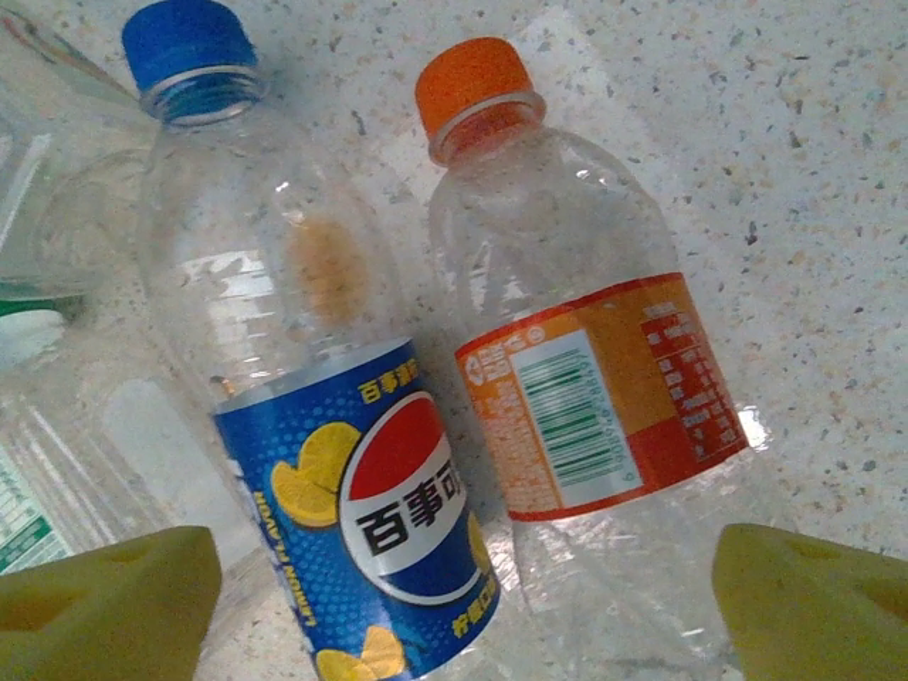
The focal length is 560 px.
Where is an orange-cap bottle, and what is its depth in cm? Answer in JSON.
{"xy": [593, 382], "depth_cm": 11.0}
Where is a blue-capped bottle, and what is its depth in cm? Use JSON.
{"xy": [266, 258], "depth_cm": 13.0}
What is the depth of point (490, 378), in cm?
11.9
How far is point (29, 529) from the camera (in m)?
0.146
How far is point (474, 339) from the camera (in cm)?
12.0
